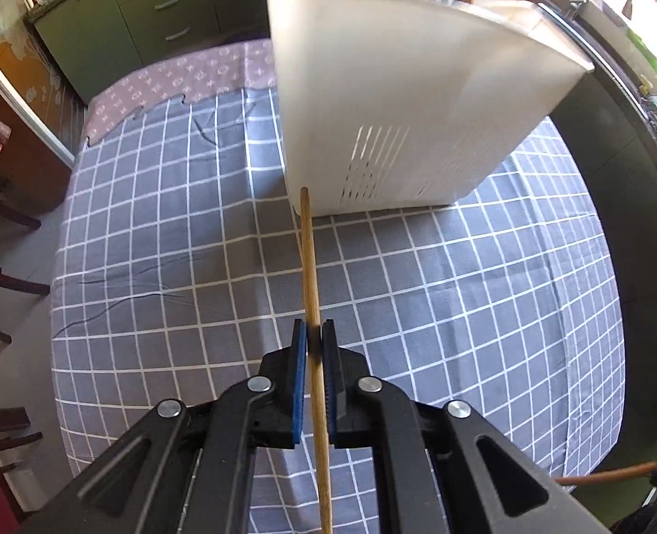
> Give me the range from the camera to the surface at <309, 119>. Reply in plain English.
It's roughly 10.0 cm from the lens.
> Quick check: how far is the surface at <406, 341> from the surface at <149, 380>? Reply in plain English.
Looks like 18.0 cm.
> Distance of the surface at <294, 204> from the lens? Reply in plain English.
Maybe 18.1 cm.
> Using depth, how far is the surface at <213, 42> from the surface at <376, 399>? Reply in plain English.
It's about 186.6 cm.
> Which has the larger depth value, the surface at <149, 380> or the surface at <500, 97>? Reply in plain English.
The surface at <149, 380> is the more distant one.
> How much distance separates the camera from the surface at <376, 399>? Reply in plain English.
Roughly 7.5 cm from the viewpoint.
